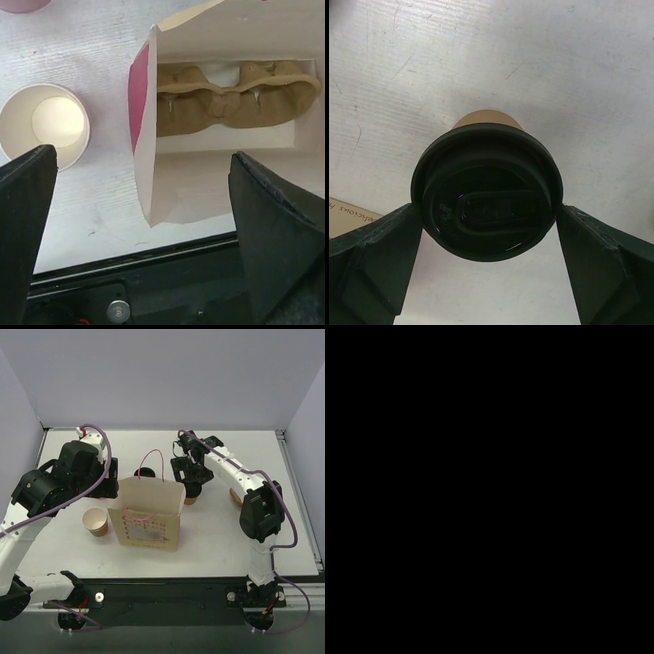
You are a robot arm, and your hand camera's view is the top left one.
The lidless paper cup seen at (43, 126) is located 31.1 cm from the end effector's fingertips.
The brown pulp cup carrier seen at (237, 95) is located 27.9 cm from the end effector's fingertips.
